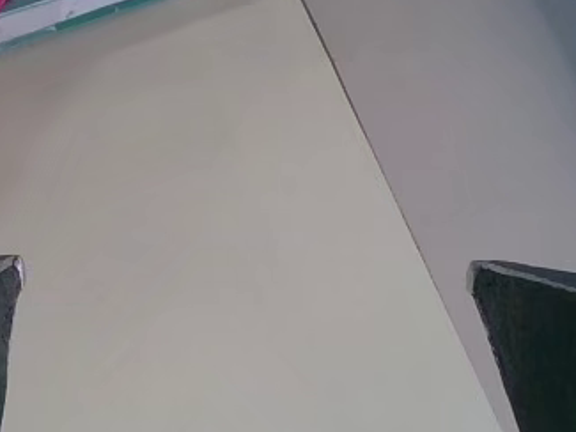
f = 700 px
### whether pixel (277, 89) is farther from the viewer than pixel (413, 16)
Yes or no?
no

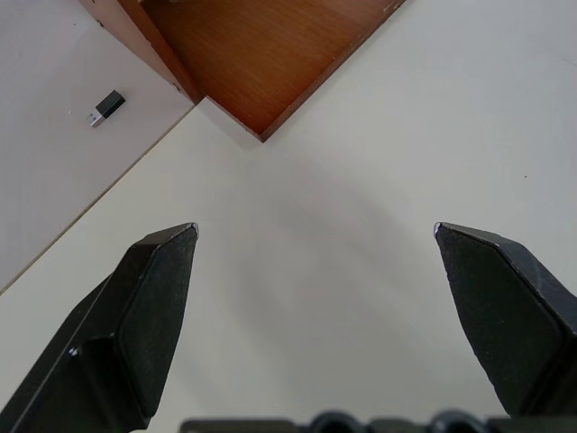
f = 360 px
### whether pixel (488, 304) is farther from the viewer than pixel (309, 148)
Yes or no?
no

